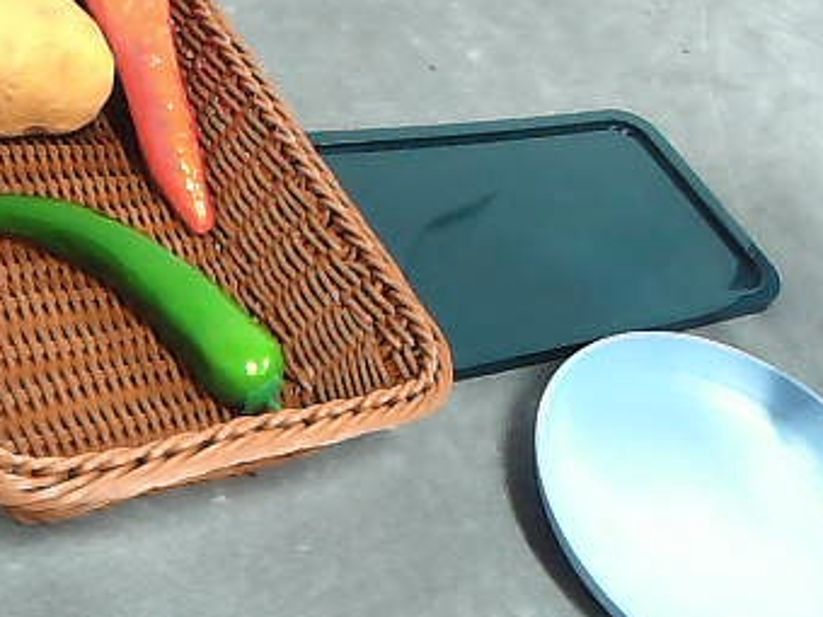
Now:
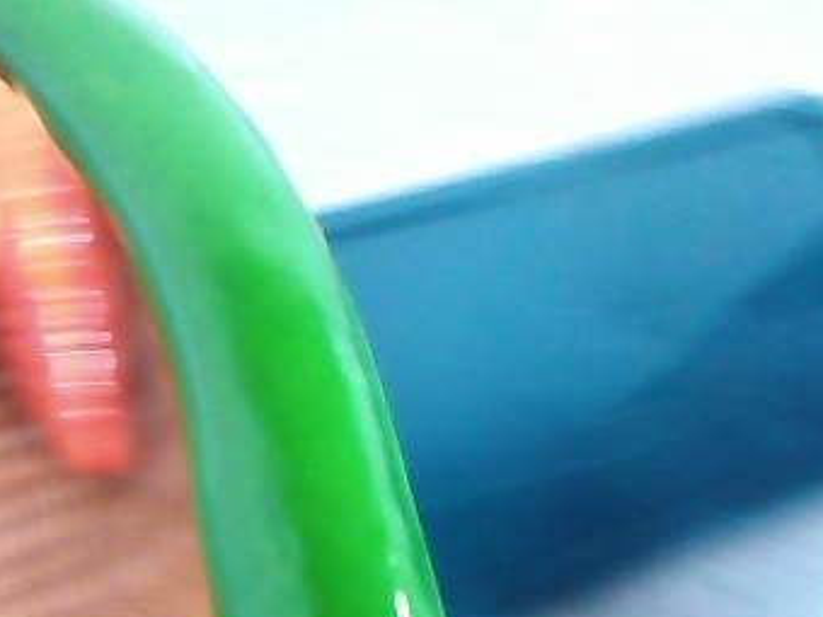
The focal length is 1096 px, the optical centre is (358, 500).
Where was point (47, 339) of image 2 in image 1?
[174, 134]
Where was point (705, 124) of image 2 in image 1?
[573, 119]
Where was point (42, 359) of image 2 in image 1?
[170, 147]
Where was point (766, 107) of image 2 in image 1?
[610, 115]
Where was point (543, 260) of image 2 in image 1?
[479, 175]
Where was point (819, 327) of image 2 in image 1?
[665, 234]
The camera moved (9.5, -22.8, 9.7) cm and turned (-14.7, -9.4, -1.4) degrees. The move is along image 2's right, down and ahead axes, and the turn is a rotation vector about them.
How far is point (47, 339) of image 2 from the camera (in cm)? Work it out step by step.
Same point in image 1: (174, 134)
Lens distortion: small
Corrected for the turn = (174, 134) rotated by (14.7, 9.4, 1.4) degrees = (358, -211)
Shift in y = -211 - 339 = -550 px
Pixels from centre = -211 - 500 = -711 px
Depth = (focal length * move down - pixels from centre * move ahead) / shift = (1096 * (-22.8) - (-711) * 9.7) / (-550) = (-24988.8 - (-6896.7)) / (-550) = -18092.1 / (-550) = 32.9 cm
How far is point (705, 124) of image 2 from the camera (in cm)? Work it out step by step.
Same point in image 1: (573, 119)
Lens distortion: small
Corrected for the turn = (573, 119) rotated by (14.7, 9.4, 1.4) degrees = (830, -259)
Shift in y = -259 - 124 = -383 px
Pixels from centre = -259 - 500 = -759 px
Depth = (focal length * move down - pixels from centre * move ahead) / shift = (1096 * (-22.8) - (-759) * 9.7) / (-383) = (-24988.8 - (-7362.3)) / (-383) = -17626.5 / (-383) = 46.0 cm
